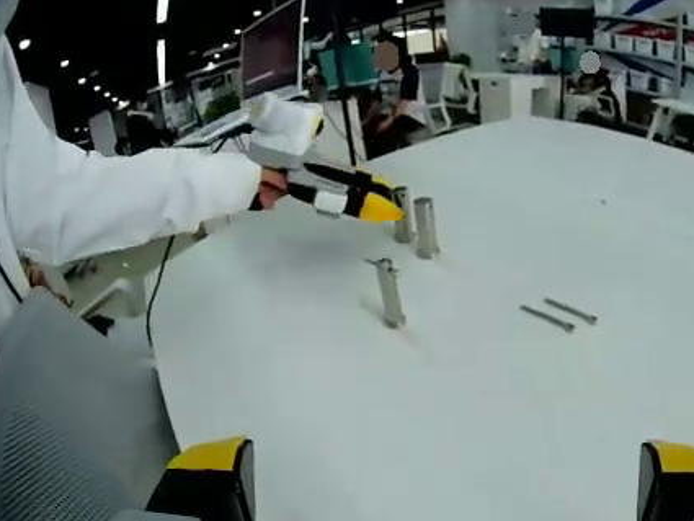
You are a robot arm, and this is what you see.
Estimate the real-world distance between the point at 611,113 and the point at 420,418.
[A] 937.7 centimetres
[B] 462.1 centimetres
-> [B]
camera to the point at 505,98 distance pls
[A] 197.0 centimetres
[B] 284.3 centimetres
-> [B]
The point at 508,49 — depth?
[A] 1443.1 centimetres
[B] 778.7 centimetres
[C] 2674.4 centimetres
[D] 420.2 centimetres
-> [D]
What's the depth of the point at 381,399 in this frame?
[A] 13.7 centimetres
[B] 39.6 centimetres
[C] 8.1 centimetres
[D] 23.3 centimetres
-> [D]
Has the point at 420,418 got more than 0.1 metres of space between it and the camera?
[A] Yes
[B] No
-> [A]
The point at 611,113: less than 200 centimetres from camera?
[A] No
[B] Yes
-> [A]
